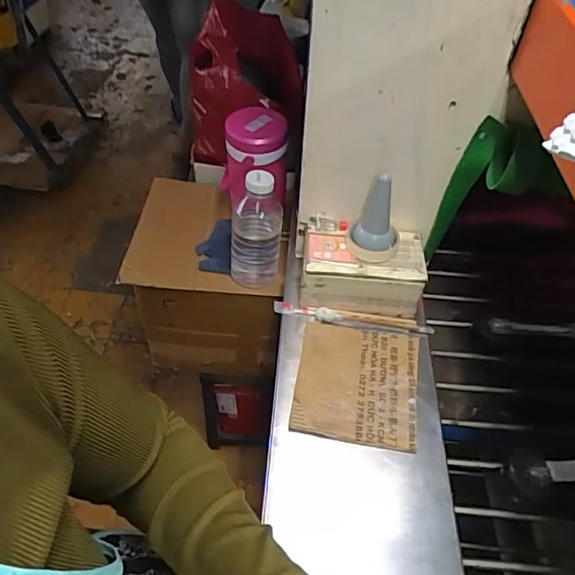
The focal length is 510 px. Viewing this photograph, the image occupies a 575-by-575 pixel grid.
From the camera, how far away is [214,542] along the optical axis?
0.315 m

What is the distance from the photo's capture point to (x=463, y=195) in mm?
810

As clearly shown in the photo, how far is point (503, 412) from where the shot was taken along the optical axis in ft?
2.966

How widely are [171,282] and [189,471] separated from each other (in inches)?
25.77

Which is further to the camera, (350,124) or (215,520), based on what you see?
(350,124)

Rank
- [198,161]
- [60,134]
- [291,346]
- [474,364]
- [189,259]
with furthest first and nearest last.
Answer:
[60,134]
[198,161]
[189,259]
[474,364]
[291,346]

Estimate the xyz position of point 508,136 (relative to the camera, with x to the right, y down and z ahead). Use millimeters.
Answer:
(309, -211, 708)

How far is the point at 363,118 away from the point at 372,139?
36mm

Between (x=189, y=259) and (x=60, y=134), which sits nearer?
(x=189, y=259)

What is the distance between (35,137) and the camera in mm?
2484

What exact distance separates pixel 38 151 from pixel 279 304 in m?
2.102

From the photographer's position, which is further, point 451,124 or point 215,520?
point 451,124

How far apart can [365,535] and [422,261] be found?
0.420 metres

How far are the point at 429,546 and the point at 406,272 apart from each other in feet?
1.276

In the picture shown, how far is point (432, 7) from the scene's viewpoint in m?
0.607

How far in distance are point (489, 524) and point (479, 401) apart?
0.908 ft

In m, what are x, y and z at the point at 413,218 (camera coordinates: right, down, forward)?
(0.210, -0.116, 0.841)

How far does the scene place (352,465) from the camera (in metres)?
0.673

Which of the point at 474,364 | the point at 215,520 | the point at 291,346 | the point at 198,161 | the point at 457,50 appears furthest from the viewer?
the point at 198,161

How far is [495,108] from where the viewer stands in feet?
2.284

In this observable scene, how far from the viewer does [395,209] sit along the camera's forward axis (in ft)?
2.749

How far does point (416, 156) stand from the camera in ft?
2.457

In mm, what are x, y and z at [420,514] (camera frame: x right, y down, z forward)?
(166, 283, 632)
